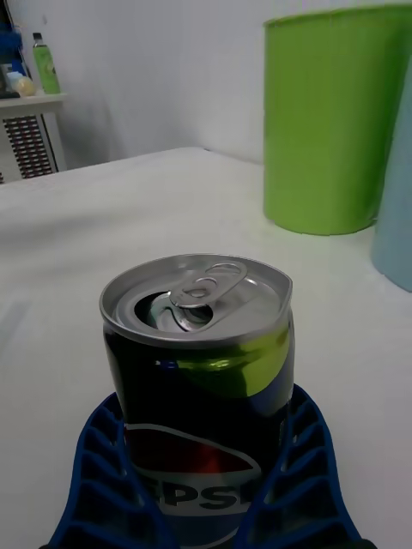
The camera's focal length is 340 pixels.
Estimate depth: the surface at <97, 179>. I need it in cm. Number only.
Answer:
68.7
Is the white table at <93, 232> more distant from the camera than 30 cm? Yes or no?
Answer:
yes
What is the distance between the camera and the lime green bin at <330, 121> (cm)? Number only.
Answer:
34.3
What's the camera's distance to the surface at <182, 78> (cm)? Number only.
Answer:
81.5
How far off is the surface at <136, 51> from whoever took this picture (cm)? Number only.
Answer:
96.5
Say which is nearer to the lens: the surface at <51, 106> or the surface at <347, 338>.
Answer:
surface at <347, 338>
